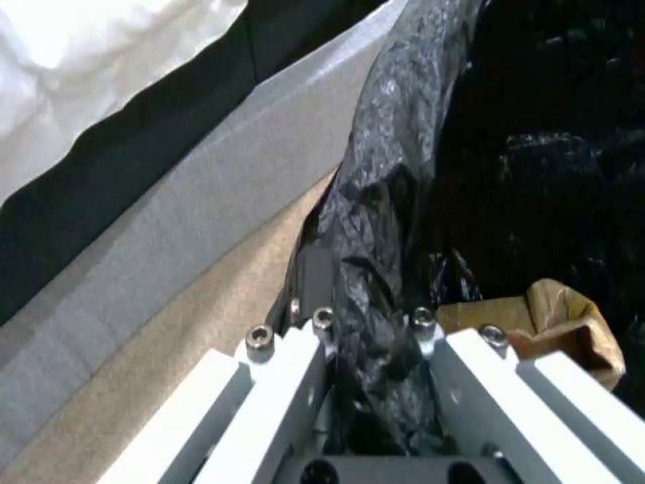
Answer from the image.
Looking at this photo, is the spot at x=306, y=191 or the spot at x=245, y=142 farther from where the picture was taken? Probably the spot at x=306, y=191.
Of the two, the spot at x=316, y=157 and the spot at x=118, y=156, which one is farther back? I think the spot at x=316, y=157.
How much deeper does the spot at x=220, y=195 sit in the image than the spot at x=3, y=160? by 26.5 cm
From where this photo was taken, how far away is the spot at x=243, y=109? 47.9 cm from the camera.
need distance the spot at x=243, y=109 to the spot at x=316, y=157 That's roughly 17.6 cm.
